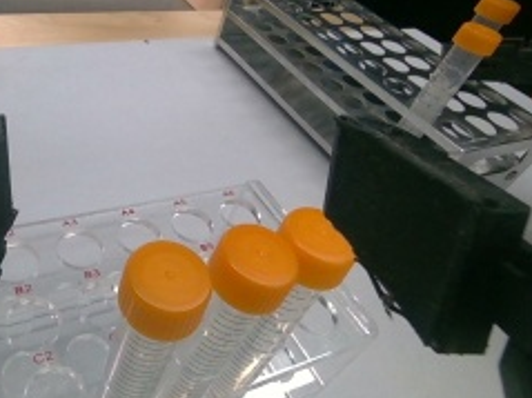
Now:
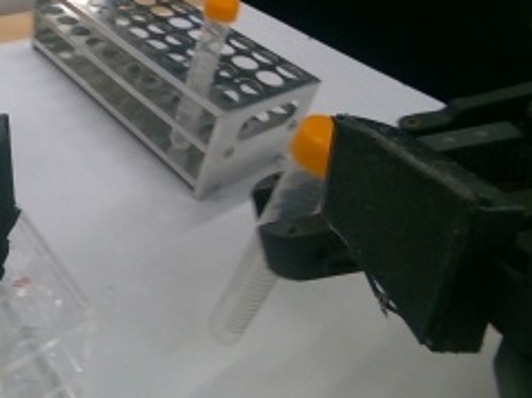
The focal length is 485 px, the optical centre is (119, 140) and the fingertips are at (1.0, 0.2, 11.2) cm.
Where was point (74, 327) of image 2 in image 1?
[353, 348]
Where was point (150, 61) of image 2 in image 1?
[368, 80]
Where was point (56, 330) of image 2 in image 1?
[331, 348]
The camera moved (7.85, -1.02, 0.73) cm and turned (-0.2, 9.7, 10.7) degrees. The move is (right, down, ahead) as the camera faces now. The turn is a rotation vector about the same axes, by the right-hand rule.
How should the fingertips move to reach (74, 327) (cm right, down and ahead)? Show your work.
In image 1: (353, 348)
Lens distortion: small
With the camera's turn undone = (353, 348) rotated by (0.2, -9.7, -10.7) degrees = (290, 295)
Parallax in x = 290 - 74 = 216 px
Pixels from centre = 290 - 119 = 171 px
Depth = (focal length · move right - pixels from centre · move ahead) / parallax = (485 · 7.85 - 171 · 0.73) / 216 = (3807.25 - 124.83) / 216 = 3682.42 / 216 = 17.0 cm
Right of the camera = (x - centre x) · depth / focal length = (74 - 119) · 17.0 / 485 = -1.6 cm
Down from the camera = (y - centre y) · depth / focal length = (327 - 140) · 17.0 / 485 = 6.6 cm
From the fingertips = (right, down, depth) - fingertips = (-1.6, 6.6, 17.0) - (1.0, 0.2, 11.2) = (-2.6, 6.4, 5.8) cm
Between the fingers? no
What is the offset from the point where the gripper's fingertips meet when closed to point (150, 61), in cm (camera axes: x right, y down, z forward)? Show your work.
In image 1: (368, 80)
Lens distortion: small
With the camera's turn undone = (368, 80) rotated by (0.2, -9.7, -10.7) degrees = (258, 47)
Parallax in x = 258 - 150 = 108 px
Pixels from centre = 258 - 119 = 139 px
Depth = (focal length · move right - pixels from centre · move ahead) / parallax = (485 · 7.85 - 139 · 0.73) / 108 = (3807.25 - 101.47) / 108 = 3705.78 / 108 = 34.3 cm
Right of the camera = (x - centre x) · depth / focal length = (150 - 119) · 34.3 / 485 = 2.2 cm
Down from the camera = (y - centre y) · depth / focal length = (61 - 140) · 34.3 / 485 = -5.6 cm
From the fingertips = (right, down, depth) - fingertips = (2.2, -5.6, 34.3) - (1.0, 0.2, 11.2) = (1.2, -5.8, 23.1) cm
Between the fingers? no
